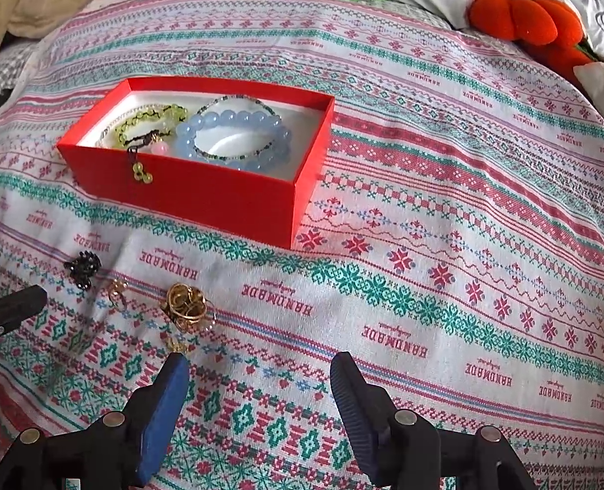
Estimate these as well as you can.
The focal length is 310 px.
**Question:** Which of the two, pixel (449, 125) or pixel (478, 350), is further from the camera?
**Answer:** Pixel (449, 125).

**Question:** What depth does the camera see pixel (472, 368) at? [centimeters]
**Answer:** 15.3 cm.

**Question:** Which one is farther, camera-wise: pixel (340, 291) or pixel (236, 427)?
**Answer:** Pixel (340, 291).

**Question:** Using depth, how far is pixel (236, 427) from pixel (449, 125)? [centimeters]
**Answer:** 30.9 cm.

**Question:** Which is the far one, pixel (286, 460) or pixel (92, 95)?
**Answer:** Pixel (92, 95).

